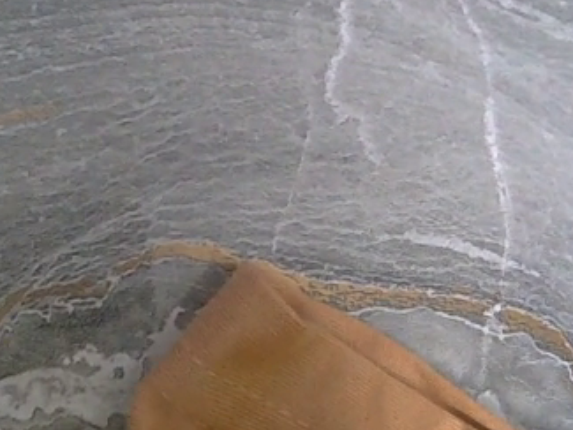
1. Depth to the stitched hem at [256, 326], please. In m, please. Digits only.
0.096
2. Compared with the point at [517, 103], is the point at [53, 136] farther from the camera? (Y/N)
N.
3. What's the distance to the point at [274, 4] from the camera position? In m, please. Digits only.
0.106
4. Please tell me the depth of the point at [529, 231] as seen from the camera. In m, please. Digits only.
0.118
5. How far off is the point at [402, 305] from whoever took this picture? In m, please. Digits only.
0.109
6. From where this photo was taken, how far away is the point at [69, 157]? In m, please. Digits only.
0.094
7. Tell me the distance between the camera and the point at [378, 164]. In m, please. Digits only.
0.110
8. Let me check the distance from the stitched hem at [256, 326] to the point at [402, 305]. In m, please. Digits only.
0.026
